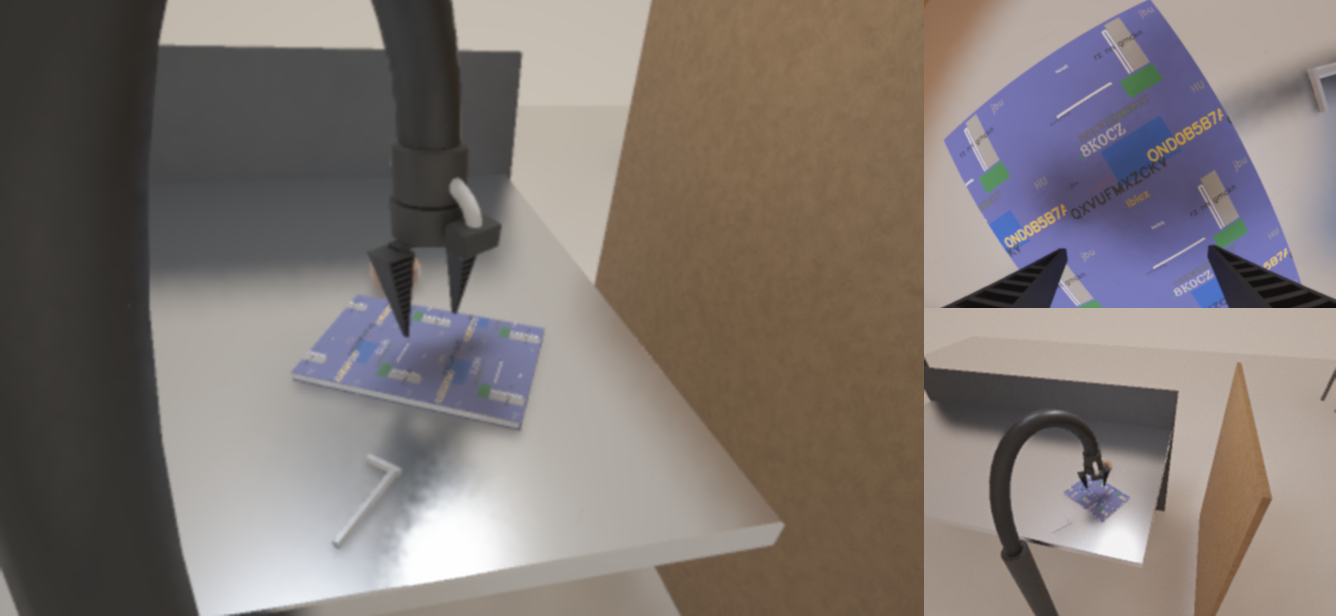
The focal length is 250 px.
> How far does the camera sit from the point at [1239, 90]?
That's 14.7 cm.
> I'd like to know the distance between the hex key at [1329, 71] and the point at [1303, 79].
The distance is about 2.5 cm.
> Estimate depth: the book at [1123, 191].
About 14.0 cm.
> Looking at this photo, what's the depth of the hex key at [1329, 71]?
Its depth is about 13.8 cm.
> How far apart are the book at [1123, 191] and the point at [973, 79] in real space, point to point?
They're about 12.7 cm apart.
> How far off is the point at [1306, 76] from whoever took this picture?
Looks like 14.6 cm.
